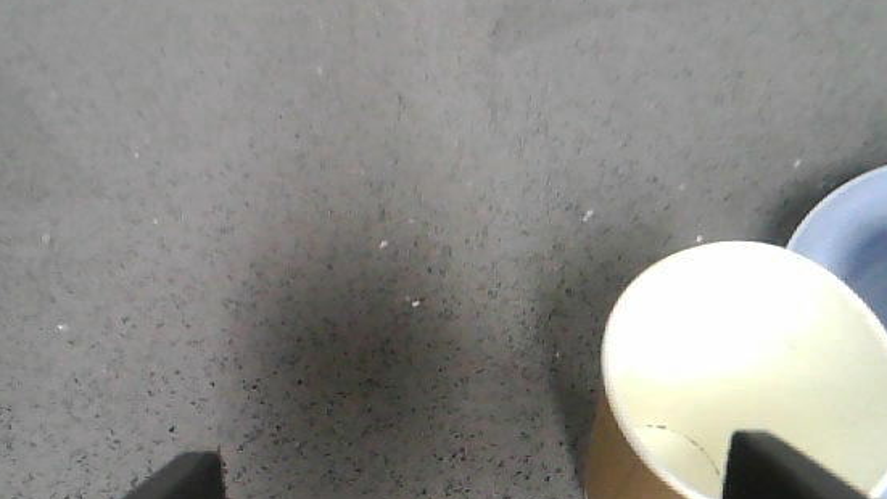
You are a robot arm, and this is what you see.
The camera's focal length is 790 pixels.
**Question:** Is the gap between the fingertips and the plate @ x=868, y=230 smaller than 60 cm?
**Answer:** yes

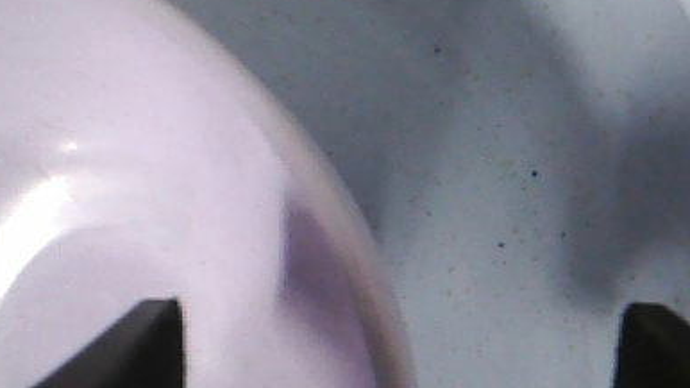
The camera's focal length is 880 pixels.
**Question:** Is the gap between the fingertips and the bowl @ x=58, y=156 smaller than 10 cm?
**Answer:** yes

